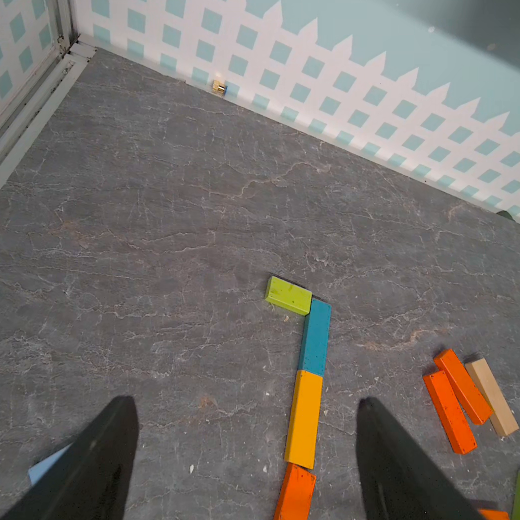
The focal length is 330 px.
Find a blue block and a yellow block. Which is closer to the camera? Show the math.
Blue block: pixel (314, 350), depth ~ 41.7 cm
Yellow block: pixel (304, 418), depth ~ 37.6 cm
Comparison: 37.6 < 41.7
Closer: yellow block
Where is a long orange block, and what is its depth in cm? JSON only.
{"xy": [436, 380], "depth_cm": 45.5}
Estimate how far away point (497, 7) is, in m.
0.453
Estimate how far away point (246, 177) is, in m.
0.525
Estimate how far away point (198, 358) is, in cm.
38.3
